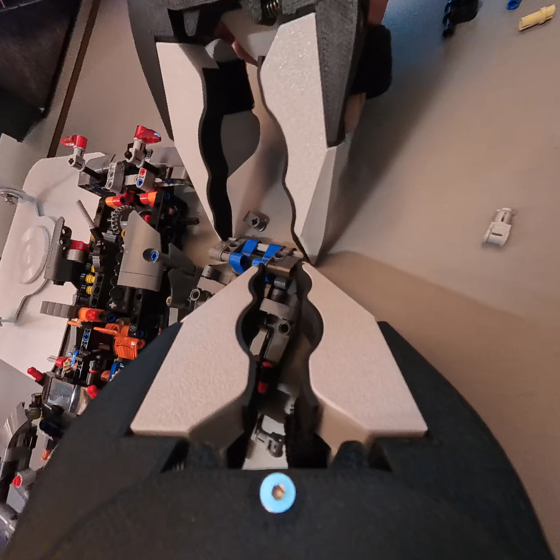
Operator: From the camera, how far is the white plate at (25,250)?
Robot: about 300 millimetres
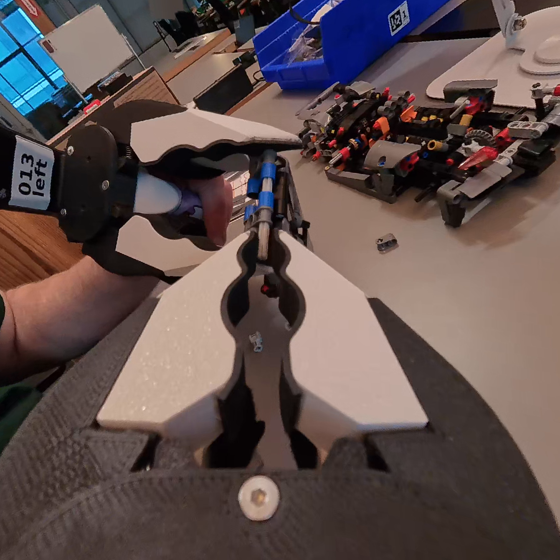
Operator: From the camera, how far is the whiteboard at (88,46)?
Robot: about 3701 millimetres
